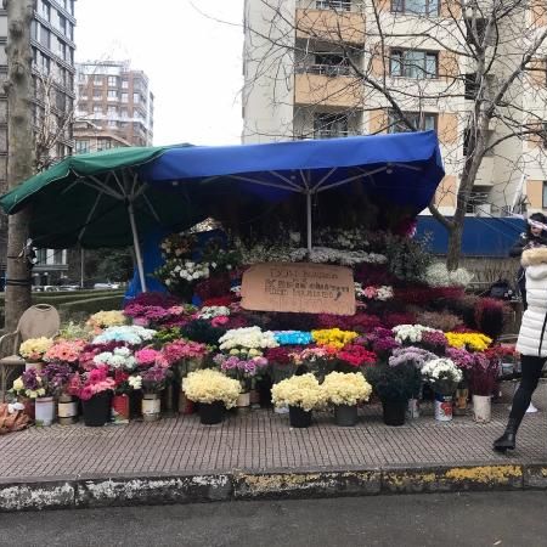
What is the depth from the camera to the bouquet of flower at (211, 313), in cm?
745.5
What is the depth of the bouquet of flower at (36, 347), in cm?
656.6
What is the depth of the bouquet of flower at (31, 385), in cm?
599.6
